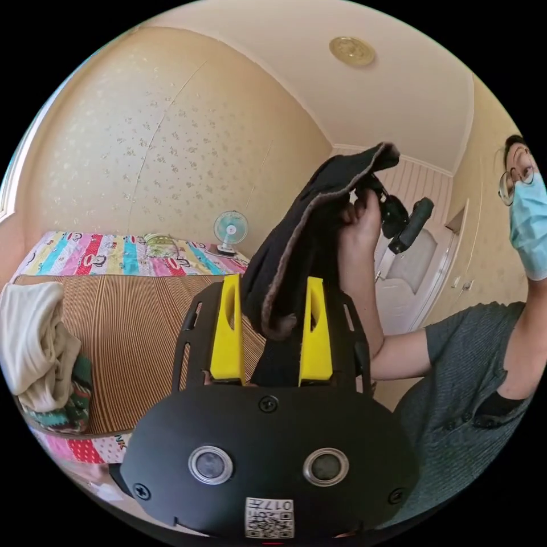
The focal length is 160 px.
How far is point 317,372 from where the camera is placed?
2.43 inches

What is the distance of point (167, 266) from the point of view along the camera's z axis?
1156mm

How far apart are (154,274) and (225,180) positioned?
4.691 feet

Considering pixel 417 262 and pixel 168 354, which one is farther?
pixel 417 262

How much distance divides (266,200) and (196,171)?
113.6cm

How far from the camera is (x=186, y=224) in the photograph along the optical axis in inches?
66.86

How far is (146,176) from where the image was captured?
1124 mm

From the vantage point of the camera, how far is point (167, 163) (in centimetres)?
118.7

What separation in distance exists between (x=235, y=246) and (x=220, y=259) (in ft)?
2.122

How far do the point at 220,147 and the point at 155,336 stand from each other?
197.7cm

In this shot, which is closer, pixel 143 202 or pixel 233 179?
pixel 143 202

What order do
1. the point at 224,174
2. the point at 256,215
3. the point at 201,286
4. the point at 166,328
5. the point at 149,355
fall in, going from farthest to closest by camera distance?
1. the point at 256,215
2. the point at 224,174
3. the point at 201,286
4. the point at 166,328
5. the point at 149,355

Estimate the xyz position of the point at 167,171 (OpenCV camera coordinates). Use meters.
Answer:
(-1.132, -1.127, 1.239)

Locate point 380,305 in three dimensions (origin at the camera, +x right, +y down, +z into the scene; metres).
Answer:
(1.713, 0.429, 2.248)

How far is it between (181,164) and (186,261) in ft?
3.568

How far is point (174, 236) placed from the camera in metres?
1.665

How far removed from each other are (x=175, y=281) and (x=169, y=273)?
0.137 meters

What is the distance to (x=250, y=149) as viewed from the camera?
5.444 feet

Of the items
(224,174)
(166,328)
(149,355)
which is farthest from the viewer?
(224,174)

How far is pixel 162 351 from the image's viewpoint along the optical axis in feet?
1.740

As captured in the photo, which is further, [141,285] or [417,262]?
[417,262]

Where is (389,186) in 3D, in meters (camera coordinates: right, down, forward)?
(1.871, -1.506, 1.966)

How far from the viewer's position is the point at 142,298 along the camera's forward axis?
0.722m
